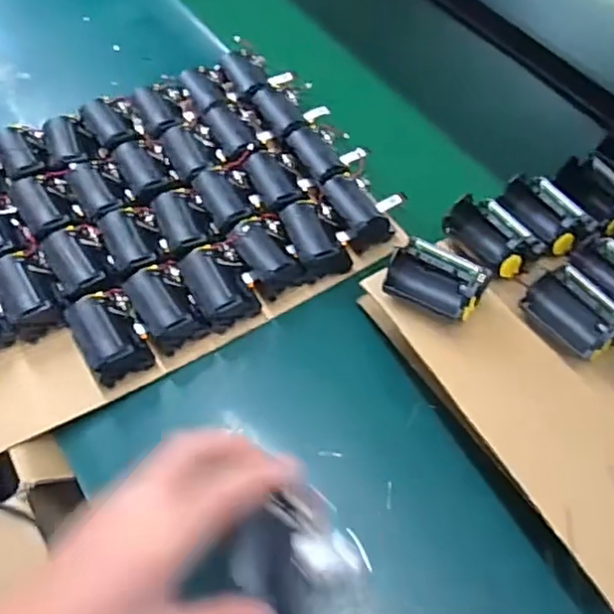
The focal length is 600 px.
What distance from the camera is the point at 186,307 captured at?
50.9 cm

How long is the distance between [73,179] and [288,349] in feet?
0.844

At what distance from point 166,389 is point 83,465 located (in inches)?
3.34

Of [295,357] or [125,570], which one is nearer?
[125,570]

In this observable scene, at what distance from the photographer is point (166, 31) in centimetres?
73.4

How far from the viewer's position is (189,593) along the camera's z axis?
308 millimetres

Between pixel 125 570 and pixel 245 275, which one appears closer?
pixel 125 570

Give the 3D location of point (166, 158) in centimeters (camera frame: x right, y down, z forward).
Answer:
(-14.0, -14.8, 60.2)

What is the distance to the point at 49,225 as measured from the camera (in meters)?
0.526

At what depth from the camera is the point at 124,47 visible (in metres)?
0.730

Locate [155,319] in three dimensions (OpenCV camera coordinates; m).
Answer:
(-0.123, 0.010, 0.489)

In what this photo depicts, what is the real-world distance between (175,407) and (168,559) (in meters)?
0.202

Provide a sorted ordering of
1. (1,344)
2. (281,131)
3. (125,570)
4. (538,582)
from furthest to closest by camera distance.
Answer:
1. (281,131)
2. (1,344)
3. (538,582)
4. (125,570)

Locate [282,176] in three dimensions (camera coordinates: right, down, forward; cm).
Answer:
(-2.3, -12.2, 56.5)

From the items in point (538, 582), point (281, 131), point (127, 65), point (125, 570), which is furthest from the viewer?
point (127, 65)

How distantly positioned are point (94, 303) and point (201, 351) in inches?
3.73

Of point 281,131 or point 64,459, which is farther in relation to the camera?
point 281,131

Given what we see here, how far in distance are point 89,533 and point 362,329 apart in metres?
0.290

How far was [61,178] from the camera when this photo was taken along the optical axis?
57.1 cm

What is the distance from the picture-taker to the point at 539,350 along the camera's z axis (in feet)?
1.519

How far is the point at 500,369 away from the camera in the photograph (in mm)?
453

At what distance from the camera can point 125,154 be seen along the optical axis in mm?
586
